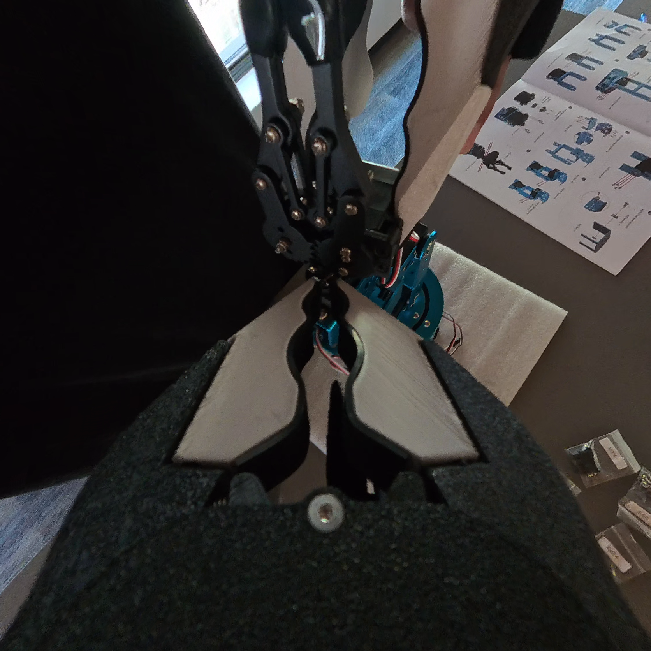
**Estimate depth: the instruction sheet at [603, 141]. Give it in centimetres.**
42.9

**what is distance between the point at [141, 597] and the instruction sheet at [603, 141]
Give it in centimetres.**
64.4

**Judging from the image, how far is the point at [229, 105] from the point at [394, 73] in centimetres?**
226.5

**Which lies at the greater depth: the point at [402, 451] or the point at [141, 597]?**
point at [402, 451]

